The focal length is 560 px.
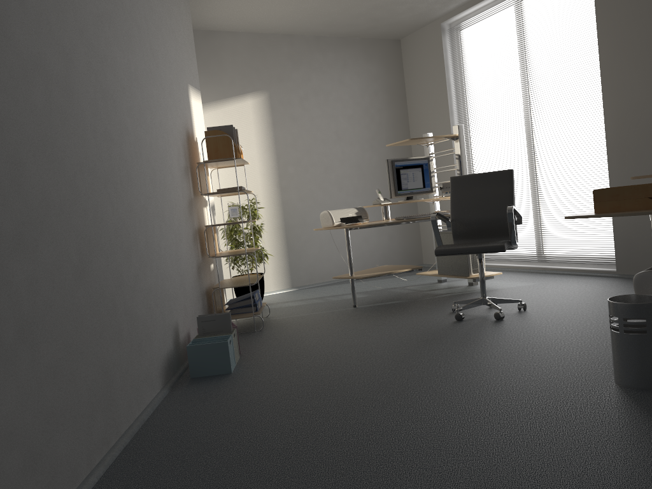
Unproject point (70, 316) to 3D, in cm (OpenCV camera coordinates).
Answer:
(-94, 26, 208)

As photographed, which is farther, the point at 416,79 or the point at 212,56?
the point at 416,79

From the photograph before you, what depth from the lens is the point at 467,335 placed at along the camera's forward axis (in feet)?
11.8

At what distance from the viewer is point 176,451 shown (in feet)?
7.46

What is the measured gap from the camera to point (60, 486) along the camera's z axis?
186 cm

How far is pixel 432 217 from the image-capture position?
412 centimetres

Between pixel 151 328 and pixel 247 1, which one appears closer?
pixel 151 328

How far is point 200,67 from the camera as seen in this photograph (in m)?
6.14

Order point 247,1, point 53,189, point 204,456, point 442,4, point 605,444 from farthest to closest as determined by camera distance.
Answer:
point 442,4
point 247,1
point 204,456
point 53,189
point 605,444

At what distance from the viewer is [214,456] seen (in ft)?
7.17

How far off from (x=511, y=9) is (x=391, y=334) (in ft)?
12.8

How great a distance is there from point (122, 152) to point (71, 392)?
4.35ft

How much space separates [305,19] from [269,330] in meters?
3.58

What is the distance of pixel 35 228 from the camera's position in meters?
1.89

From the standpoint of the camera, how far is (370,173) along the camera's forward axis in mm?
7164

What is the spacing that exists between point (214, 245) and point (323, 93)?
314 centimetres

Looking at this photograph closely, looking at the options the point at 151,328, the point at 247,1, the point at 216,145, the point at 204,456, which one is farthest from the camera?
the point at 247,1

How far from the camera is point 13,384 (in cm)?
166

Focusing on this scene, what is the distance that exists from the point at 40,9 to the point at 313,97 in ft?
15.9

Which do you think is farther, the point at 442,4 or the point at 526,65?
the point at 442,4

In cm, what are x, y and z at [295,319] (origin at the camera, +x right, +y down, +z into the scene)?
(-26, 64, 481)

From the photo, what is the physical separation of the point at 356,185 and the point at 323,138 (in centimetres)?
72

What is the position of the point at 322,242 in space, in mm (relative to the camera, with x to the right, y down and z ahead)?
(-42, -27, 6844)
